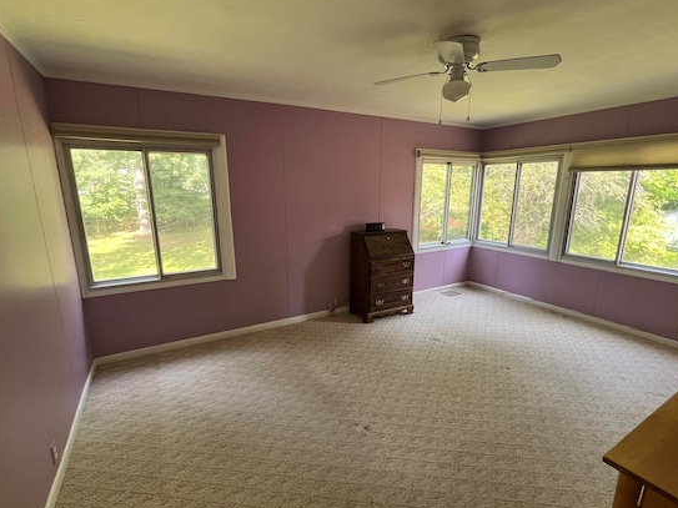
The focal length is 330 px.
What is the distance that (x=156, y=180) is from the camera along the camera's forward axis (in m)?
3.02

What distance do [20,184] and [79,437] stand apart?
1.61m

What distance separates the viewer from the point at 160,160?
3.00 metres

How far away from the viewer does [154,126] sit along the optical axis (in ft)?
9.54

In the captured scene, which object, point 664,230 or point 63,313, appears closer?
point 63,313

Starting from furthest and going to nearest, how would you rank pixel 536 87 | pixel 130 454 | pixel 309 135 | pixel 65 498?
pixel 309 135, pixel 536 87, pixel 130 454, pixel 65 498

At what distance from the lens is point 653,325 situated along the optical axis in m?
3.45

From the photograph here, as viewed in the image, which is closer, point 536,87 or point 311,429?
point 311,429

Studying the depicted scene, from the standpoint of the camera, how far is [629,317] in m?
3.62

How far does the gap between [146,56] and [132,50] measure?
0.38 ft

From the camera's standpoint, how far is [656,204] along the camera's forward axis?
3.42m

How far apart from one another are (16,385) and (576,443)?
3.06 metres

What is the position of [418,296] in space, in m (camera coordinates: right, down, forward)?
(1.18, 0.64, 4.90)

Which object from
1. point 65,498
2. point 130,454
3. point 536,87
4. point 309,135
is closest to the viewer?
point 65,498

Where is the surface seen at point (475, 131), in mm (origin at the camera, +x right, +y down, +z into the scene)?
(2042, -1829, 5034)

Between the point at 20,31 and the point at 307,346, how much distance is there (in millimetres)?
3038

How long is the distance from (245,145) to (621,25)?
9.48 ft

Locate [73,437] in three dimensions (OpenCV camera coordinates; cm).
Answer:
(-171, 118, 206)

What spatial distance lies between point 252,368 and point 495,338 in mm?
2534

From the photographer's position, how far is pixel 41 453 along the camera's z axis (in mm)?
1577

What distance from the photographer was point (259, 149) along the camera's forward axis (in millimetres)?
3390

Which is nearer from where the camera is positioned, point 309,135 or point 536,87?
point 536,87

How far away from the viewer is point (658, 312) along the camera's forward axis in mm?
3401
